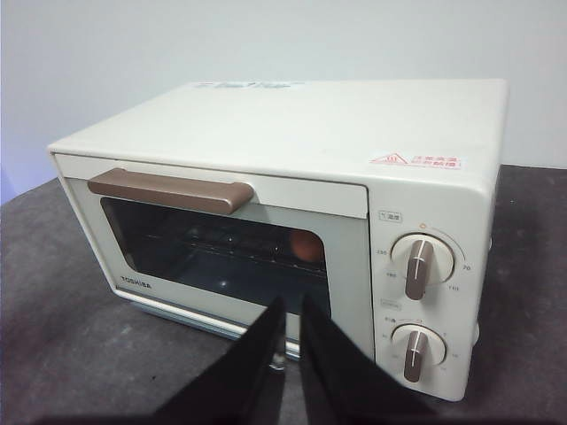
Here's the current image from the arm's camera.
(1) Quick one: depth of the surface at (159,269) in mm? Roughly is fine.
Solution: 428 mm
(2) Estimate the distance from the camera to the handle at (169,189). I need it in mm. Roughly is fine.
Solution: 275 mm
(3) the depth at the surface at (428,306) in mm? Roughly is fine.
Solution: 256 mm
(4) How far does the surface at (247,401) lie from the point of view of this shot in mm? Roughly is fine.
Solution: 69 mm
